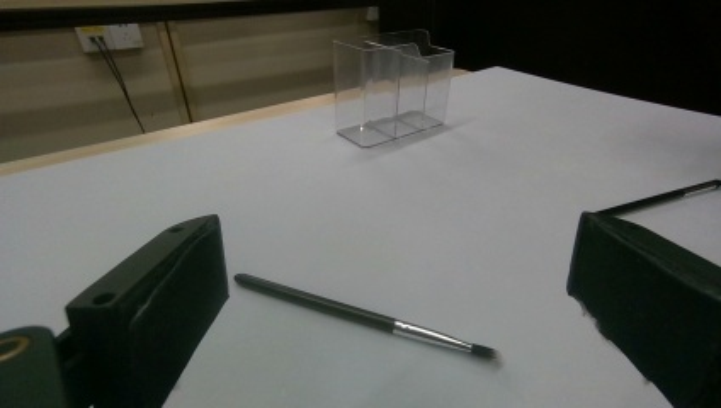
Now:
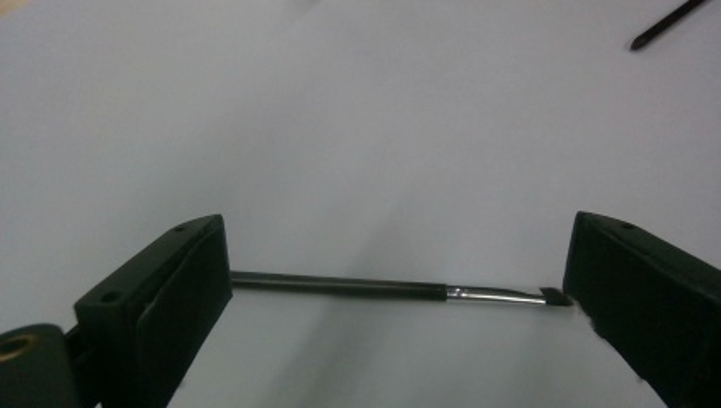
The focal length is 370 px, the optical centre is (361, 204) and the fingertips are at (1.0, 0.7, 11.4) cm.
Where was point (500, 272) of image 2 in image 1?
[442, 322]
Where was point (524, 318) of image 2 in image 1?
[453, 360]
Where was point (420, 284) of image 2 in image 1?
[377, 314]
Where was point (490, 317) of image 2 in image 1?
[424, 350]
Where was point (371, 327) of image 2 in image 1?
[340, 344]
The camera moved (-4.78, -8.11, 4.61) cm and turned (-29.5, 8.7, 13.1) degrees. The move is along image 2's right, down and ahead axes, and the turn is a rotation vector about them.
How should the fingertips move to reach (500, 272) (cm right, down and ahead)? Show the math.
Same point in image 1: (442, 322)
Lens distortion: small
With the camera's turn undone = (442, 322) rotated by (29.5, -8.7, -13.1) degrees = (385, 113)
Parallax in y = 113 - 272 = -159 px
Pixels from centre = 113 - 204 = -91 px
Depth = (focal length · move down - pixels from centre · move ahead) / parallax = (370 · (-8.11) - (-91) · 4.61) / (-159) = (-3000.7 - (-419.51)) / (-159) = -2581.19 / (-159) = 16.2 cm
Right of the camera = (x - centre x) · depth / focal length = (500 - 361) · 16.2 / 370 = 6.1 cm
Down from the camera = (y - centre y) · depth / focal length = (272 - 204) · 16.2 / 370 = 3.0 cm
Offset = (right, down, depth) - fingertips = (6.1, 3.0, 16.2) - (1.0, 0.7, 11.4) = (5.1, 2.3, 4.8) cm
Would the fingertips close on that exact spot? no
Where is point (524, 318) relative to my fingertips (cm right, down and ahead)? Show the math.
Same point in image 1: (453, 360)
Lens distortion: small
With the camera's turn undone = (453, 360) rotated by (29.5, -8.7, -13.1) degrees = (400, 145)
Parallax in y = 145 - 318 = -173 px
Pixels from centre = 145 - 204 = -59 px
Depth = (focal length · move down - pixels from centre · move ahead) / parallax = (370 · (-8.11) - (-59) · 4.61) / (-173) = (-3000.7 - (-271.99)) / (-173) = -2728.71 / (-173) = 15.8 cm
Right of the camera = (x - centre x) · depth / focal length = (524 - 361) · 15.8 / 370 = 7.0 cm
Down from the camera = (y - centre y) · depth / focal length = (318 - 204) · 15.8 / 370 = 4.9 cm
Offset = (right, down, depth) - fingertips = (7.0, 4.9, 15.8) - (1.0, 0.7, 11.4) = (6.0, 4.2, 4.4) cm
Would the fingertips close on that exact spot? no
